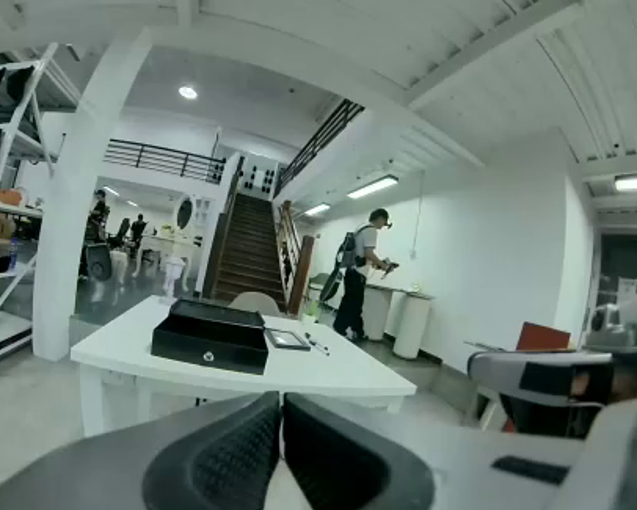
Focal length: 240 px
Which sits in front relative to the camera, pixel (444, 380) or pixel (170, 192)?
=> Pixel (444, 380).
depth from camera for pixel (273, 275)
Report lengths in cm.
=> About 441 centimetres.
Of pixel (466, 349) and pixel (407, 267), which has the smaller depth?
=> Pixel (466, 349).
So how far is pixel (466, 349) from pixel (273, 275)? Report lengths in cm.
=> About 330 centimetres.
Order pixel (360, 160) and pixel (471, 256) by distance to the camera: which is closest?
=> Pixel (471, 256).
